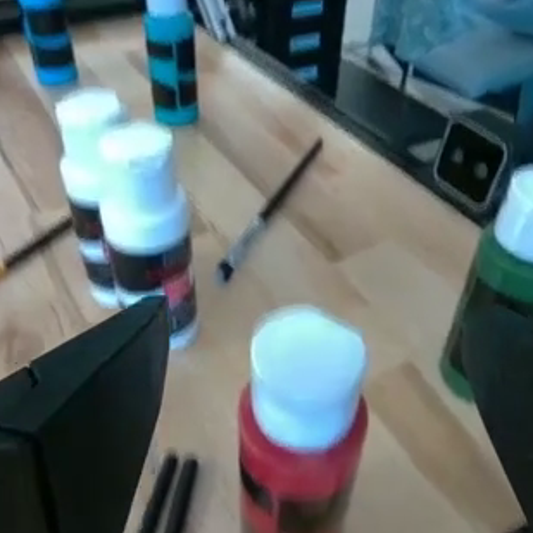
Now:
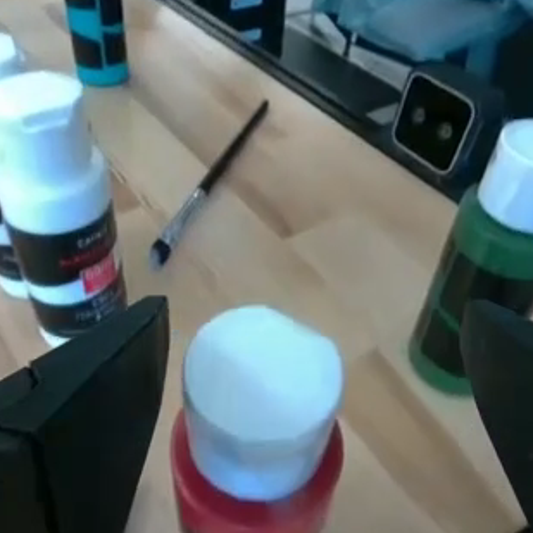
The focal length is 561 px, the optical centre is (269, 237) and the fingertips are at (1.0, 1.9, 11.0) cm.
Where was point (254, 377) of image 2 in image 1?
[302, 360]
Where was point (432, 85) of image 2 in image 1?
[469, 130]
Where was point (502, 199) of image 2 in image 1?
[512, 234]
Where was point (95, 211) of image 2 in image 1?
[178, 236]
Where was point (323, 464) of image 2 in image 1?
[353, 429]
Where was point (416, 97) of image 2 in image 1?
[455, 140]
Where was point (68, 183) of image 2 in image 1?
[159, 213]
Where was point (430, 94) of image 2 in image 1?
[467, 137]
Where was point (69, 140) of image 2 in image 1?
[162, 179]
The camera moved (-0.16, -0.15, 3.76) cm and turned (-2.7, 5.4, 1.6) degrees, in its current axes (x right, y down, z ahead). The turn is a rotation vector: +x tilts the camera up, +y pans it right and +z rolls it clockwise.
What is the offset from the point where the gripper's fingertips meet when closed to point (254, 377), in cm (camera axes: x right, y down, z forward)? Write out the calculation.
Same point in image 1: (302, 360)
Lens distortion: small
With the camera's turn undone = (302, 360) rotated by (2.7, -5.4, -1.6) degrees = (252, 332)
Shift in y = 332 - 377 = -45 px
Pixels from centre = 332 - 237 = 95 px
Depth = (focal length * move down - pixels from centre * move ahead) / shift = (561 * (-0.15) - 95 * 3.76) / (-45) = (-84.15 - 357.2) / (-45) = -441.35 / (-45) = 9.8 cm
Right of the camera = (x - centre x) * depth / focal length = (254 - 269) * 9.8 / 561 = -0.3 cm
Down from the camera = (y - centre y) * depth / focal length = (377 - 237) * 9.8 / 561 = 2.4 cm
Offset = (right, down, depth) - fingertips = (-0.3, 2.4, 9.8) - (1.0, 1.9, 11.0) = (-1.3, 0.5, -1.2) cm
Between the fingers? yes
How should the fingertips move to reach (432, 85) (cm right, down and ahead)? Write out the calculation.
Same point in image 1: (469, 130)
Lens distortion: small
With the camera's turn undone = (469, 130) rotated by (2.7, -5.4, -1.6) degrees = (410, 101)
Shift in x = 410 - 432 = -22 px
Pixels from centre = 410 - 269 = 141 px
Depth = (focal length * move right - pixels from centre * move ahead) / shift = (561 * (-0.16) - 141 * 3.76) / (-22) = (-89.76 - 530.16) / (-22) = -619.92 / (-22) = 28.2 cm
Right of the camera = (x - centre x) * depth / focal length = (432 - 269) * 28.2 / 561 = 8.2 cm
Down from the camera = (y - centre y) * depth / focal length = (85 - 237) * 28.2 / 561 = -7.6 cm
Offset = (right, down, depth) - fingertips = (8.2, -7.6, 28.2) - (1.0, 1.9, 11.0) = (7.2, -9.5, 17.2) cm
Between the fingers? no
